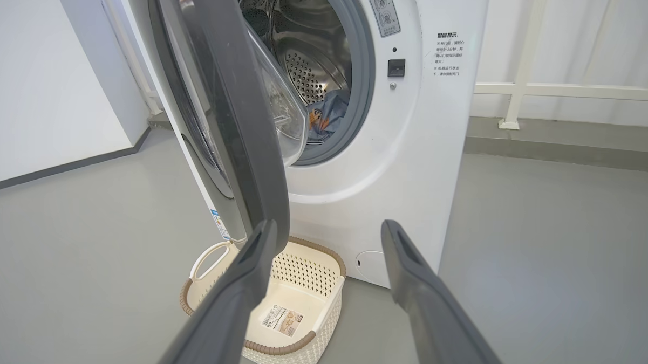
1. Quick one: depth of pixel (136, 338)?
approximately 53.6 cm
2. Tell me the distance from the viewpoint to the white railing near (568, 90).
approximately 86.4 cm
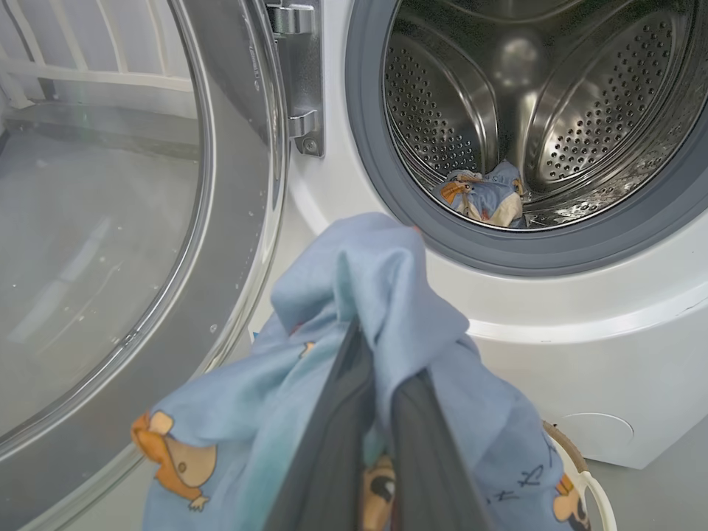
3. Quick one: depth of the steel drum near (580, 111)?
approximately 51.7 cm
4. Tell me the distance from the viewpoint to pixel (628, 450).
approximately 43.0 cm
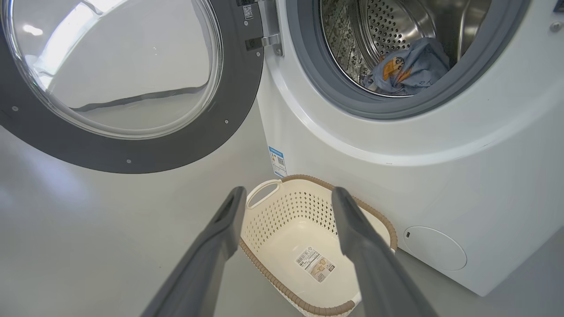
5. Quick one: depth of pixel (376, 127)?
approximately 36.5 cm
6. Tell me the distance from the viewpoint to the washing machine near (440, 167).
approximately 29.9 cm
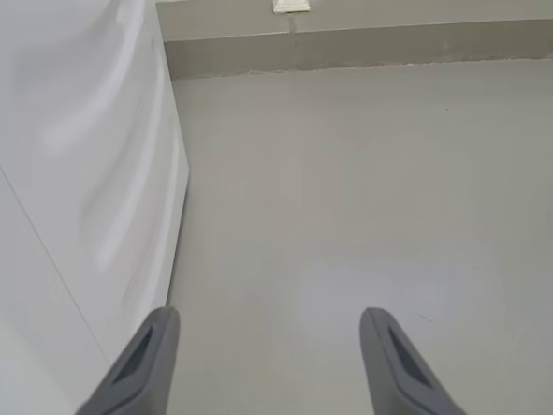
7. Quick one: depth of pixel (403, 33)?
approximately 88.2 cm
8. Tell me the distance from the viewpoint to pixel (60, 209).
approximately 24.7 cm
